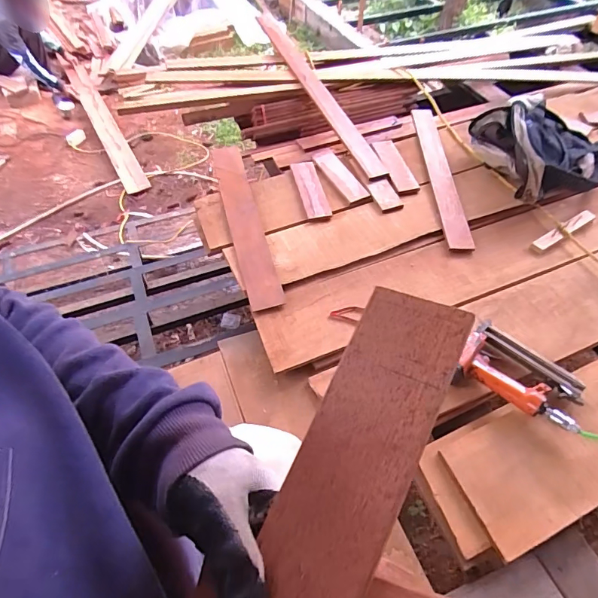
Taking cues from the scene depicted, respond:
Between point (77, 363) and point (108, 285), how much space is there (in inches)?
55.90

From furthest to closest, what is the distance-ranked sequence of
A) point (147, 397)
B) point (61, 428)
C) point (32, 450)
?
1. point (147, 397)
2. point (61, 428)
3. point (32, 450)

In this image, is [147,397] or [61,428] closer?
[61,428]

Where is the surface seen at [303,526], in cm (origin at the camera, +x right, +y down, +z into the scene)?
(0.2, 12.7, 24.0)

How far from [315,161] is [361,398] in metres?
1.044

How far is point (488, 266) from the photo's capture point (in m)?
1.027

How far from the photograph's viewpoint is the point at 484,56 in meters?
1.739

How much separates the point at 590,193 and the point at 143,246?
1.629m

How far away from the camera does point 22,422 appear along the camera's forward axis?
22.9 cm

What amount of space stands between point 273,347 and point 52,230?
5.411 feet

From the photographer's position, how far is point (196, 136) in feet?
8.505

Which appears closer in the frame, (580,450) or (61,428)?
(61,428)

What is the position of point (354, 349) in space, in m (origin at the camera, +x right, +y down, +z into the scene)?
(0.035, 0.032, 0.273)

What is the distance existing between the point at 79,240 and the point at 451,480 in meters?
1.848

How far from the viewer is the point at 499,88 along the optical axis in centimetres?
158.6

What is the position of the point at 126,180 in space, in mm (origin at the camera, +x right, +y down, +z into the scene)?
(-932, -640, 2326)

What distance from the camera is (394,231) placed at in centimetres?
109.7

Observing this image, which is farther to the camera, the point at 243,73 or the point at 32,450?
the point at 243,73

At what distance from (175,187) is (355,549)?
7.459 ft

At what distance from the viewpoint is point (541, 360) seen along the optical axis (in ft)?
2.740

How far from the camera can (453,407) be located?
81.1cm

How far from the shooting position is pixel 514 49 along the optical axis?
5.889ft

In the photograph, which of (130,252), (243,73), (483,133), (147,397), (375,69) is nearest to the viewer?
(147,397)
